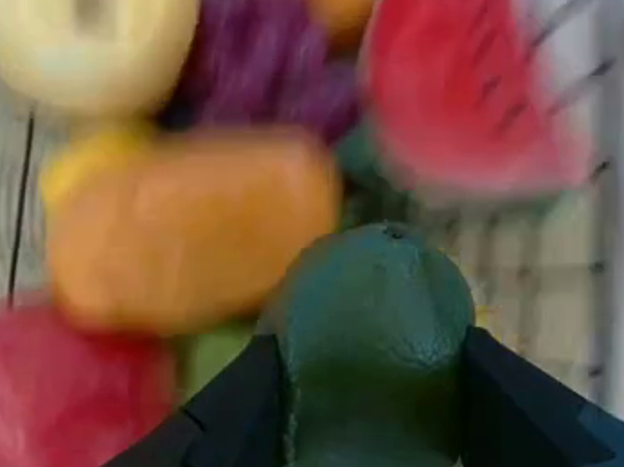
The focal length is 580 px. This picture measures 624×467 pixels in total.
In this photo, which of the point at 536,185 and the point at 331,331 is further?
the point at 536,185

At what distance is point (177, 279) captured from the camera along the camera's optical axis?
0.172m

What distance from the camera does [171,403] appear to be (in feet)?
0.642

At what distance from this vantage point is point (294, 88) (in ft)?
0.761

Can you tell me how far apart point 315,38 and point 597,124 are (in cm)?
15.8

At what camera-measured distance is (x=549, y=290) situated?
0.284m

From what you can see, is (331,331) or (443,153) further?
(443,153)

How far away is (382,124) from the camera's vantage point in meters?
0.216

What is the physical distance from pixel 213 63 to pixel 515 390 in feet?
0.602

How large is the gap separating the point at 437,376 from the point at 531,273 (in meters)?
0.210

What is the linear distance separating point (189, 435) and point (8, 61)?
0.570 ft

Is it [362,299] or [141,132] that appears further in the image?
[141,132]

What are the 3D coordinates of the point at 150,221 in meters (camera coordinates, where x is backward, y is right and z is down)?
(-0.168, -0.047, -0.003)

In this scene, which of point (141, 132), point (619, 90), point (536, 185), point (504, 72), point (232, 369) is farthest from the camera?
point (619, 90)

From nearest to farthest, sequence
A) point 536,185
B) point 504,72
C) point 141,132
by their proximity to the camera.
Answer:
point 536,185, point 504,72, point 141,132

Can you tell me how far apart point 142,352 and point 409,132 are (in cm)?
11.8

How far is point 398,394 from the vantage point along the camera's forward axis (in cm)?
9.2

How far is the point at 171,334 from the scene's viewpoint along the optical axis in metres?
0.204

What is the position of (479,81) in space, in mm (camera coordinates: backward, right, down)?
(-198, 56, -51)

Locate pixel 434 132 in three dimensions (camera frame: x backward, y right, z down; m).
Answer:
(-0.200, 0.041, -0.034)

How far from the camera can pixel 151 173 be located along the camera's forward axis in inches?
6.74

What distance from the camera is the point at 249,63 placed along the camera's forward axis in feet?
0.751

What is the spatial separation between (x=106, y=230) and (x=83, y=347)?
0.040m
